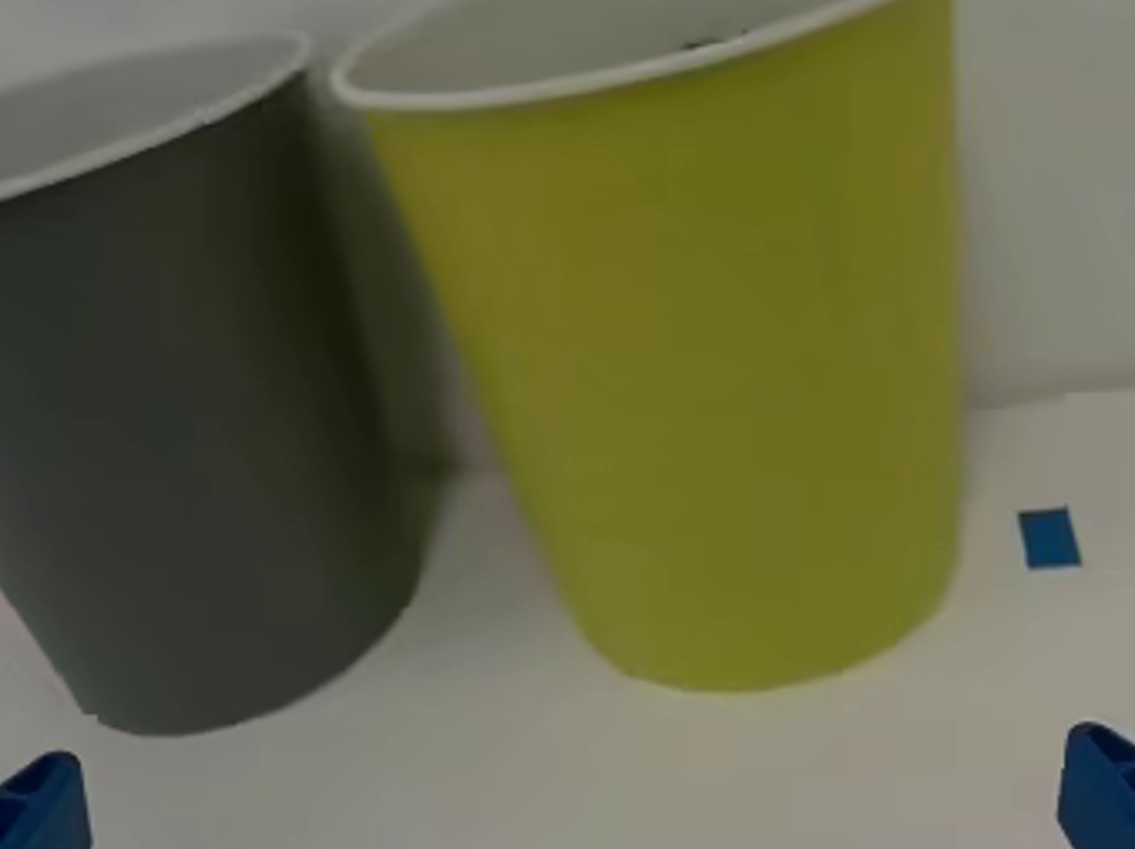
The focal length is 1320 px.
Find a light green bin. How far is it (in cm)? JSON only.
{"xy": [737, 323], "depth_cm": 38.3}
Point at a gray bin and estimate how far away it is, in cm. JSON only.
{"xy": [129, 394], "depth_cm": 43.1}
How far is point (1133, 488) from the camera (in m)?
0.52
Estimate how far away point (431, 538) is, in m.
0.61
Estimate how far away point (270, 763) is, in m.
0.49
